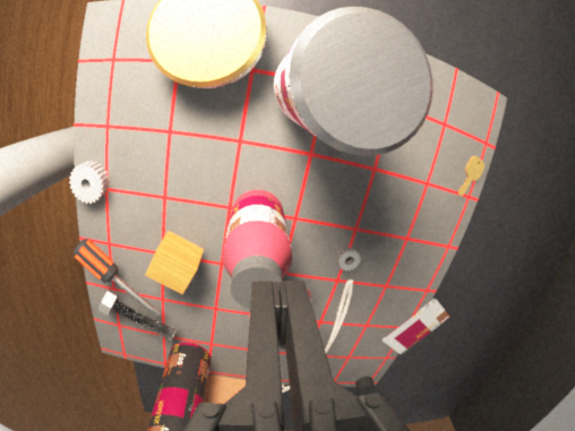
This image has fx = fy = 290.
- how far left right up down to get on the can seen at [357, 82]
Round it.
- Right: 3 cm, up: 10 cm
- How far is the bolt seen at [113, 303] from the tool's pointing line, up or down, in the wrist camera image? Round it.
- Down: 11 cm
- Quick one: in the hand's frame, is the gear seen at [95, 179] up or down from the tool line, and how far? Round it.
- Up: 3 cm
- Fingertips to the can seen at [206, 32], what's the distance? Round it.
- About 17 cm
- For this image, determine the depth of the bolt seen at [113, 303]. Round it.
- About 29 cm
